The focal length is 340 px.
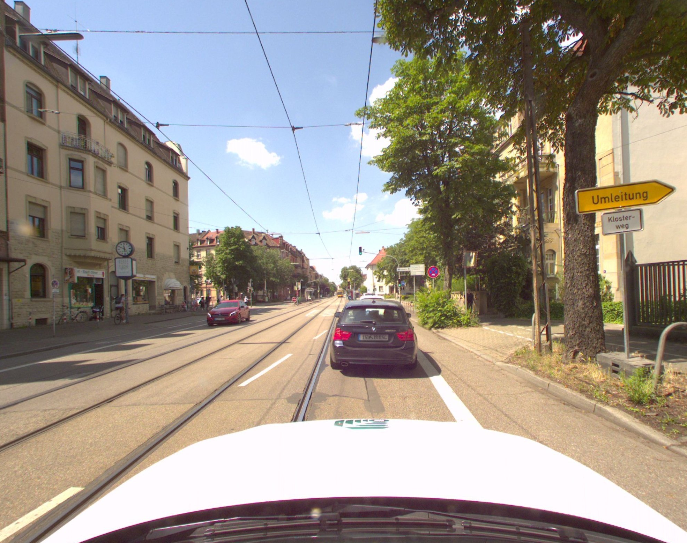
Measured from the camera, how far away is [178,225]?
125 feet

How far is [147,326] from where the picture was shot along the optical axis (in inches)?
856

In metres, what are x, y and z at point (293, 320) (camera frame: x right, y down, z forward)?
(-2.98, 2.99, 20.56)

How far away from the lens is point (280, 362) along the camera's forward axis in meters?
7.50

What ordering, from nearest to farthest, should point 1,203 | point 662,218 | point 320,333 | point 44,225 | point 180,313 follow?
point 320,333 < point 662,218 < point 1,203 < point 44,225 < point 180,313

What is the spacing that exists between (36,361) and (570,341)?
43.1 ft

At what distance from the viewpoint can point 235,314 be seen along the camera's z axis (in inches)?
786

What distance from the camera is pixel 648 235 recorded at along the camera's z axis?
17.1m

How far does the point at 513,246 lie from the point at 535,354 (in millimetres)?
16373

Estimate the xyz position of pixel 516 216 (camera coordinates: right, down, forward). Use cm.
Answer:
(1239, -383, 2390)

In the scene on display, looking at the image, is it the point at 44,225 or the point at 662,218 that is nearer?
the point at 662,218

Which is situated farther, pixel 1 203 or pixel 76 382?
pixel 1 203

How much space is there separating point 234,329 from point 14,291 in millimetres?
12820

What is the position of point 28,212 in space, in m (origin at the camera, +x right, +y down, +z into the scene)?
(-17.91, -3.25, 20.31)

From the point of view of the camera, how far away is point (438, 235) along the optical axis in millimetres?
15153

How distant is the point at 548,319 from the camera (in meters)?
6.94

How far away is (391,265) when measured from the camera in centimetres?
5535

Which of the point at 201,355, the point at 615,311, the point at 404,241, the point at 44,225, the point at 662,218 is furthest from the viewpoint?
the point at 404,241

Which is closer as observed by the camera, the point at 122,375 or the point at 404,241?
the point at 122,375

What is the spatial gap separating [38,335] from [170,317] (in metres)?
12.6

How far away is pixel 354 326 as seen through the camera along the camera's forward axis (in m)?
6.23

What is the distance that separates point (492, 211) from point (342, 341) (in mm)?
11783

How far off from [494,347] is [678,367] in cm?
406
